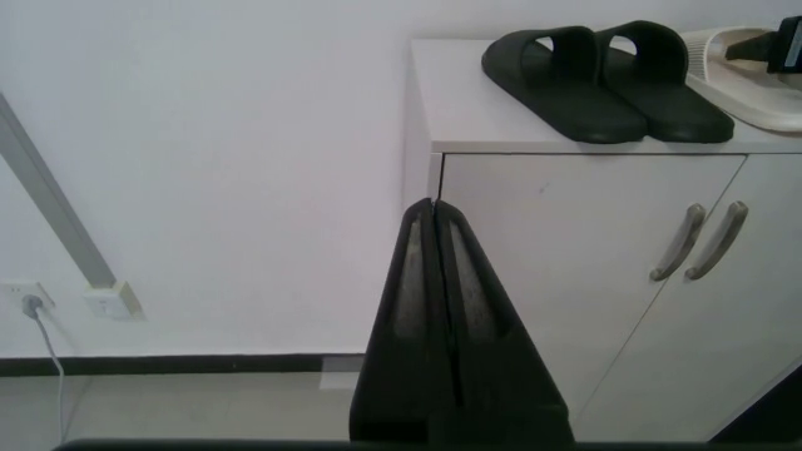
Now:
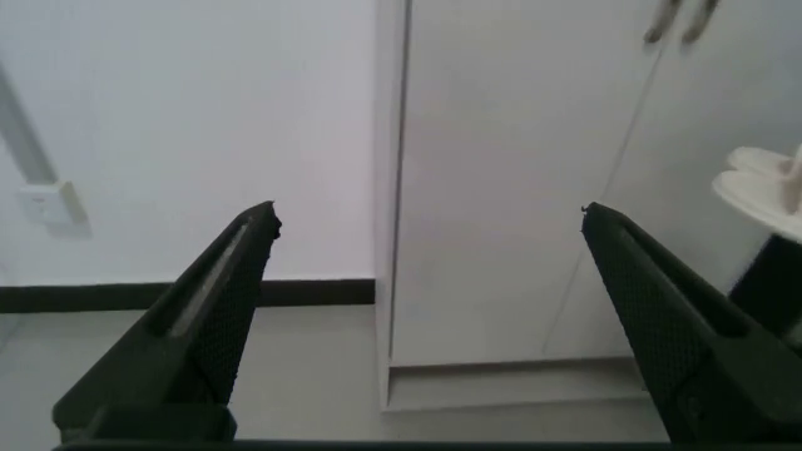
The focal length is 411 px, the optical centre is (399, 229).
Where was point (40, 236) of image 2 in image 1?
[103, 321]
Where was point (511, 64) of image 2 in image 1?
[526, 301]
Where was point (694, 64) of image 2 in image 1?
[697, 289]
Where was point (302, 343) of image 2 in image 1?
[333, 409]
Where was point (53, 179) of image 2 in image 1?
[112, 282]
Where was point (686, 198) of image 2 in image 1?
[683, 365]
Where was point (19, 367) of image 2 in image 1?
[95, 429]
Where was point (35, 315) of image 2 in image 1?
[101, 375]
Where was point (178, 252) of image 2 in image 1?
[221, 331]
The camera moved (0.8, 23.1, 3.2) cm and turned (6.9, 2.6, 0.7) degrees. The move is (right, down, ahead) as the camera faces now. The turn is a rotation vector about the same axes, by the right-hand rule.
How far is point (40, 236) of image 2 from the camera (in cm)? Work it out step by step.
Match in image 1: (103, 321)
Lens distortion: small
With the camera's turn undone = (103, 321) rotated by (-6.9, -2.6, -0.7) degrees = (64, 383)
Shift in y = 383 - 236 = 147 px
Pixels from centre = 383 - 229 = 154 px
Depth = (focal length * move down - pixels from centre * move ahead) / shift = (411 * 23.1 - 154 * 3.2) / 147 = (9494.1 - 492.8) / 147 = 9001.3 / 147 = 61.2 cm
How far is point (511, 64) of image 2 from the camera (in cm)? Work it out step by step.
Match in image 1: (526, 301)
Lens distortion: small
With the camera's turn undone = (526, 301) rotated by (-6.9, -2.6, -0.7) degrees = (510, 351)
Shift in y = 351 - 64 = 287 px
Pixels from centre = 351 - 229 = 122 px
Depth = (focal length * move down - pixels from centre * move ahead) / shift = (411 * 23.1 - 122 * 3.2) / 287 = (9494.1 - 390.4) / 287 = 9103.7 / 287 = 31.7 cm
